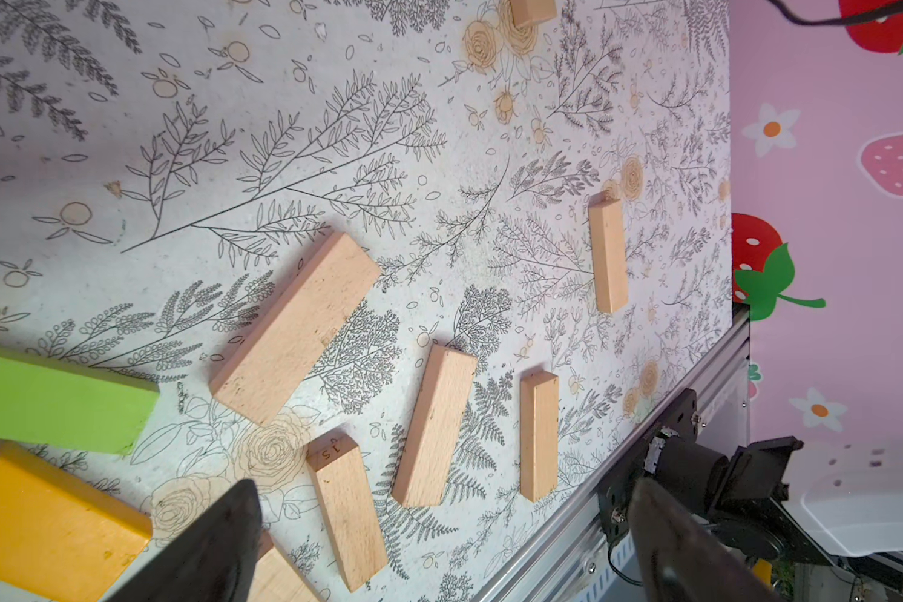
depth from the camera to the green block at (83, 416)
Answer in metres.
Looks like 0.147 m.
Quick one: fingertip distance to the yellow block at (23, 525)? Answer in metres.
0.156 m in a straight line.
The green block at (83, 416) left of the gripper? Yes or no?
yes
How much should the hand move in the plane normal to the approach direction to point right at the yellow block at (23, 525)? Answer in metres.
Shift 0.147 m left and 0.049 m down.
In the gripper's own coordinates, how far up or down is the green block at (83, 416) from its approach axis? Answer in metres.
Move 0.024 m down.
